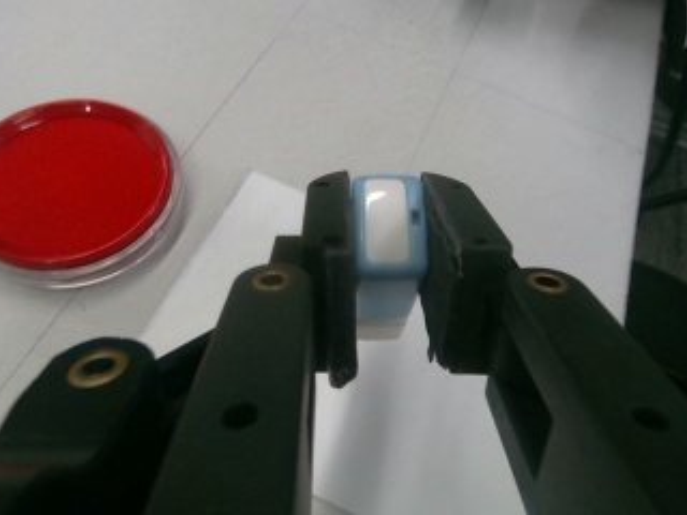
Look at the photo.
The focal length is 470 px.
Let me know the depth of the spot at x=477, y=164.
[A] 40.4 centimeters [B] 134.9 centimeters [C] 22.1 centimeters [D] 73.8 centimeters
C
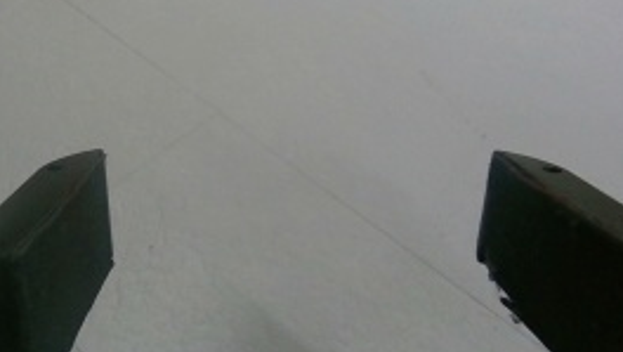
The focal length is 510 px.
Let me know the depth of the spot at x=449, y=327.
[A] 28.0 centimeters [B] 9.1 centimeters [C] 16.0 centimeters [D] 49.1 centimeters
C
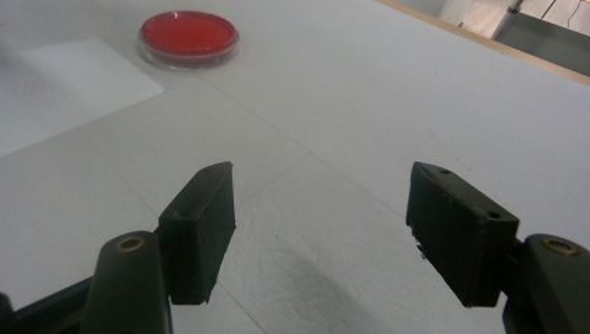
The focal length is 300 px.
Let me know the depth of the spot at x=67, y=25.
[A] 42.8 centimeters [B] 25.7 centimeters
B
